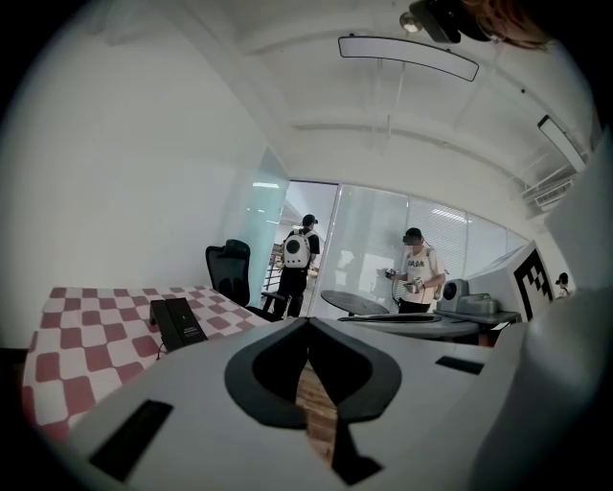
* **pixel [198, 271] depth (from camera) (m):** 1.26
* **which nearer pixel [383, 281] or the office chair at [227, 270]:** office chair at [227, 270]
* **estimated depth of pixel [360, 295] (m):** 1.99
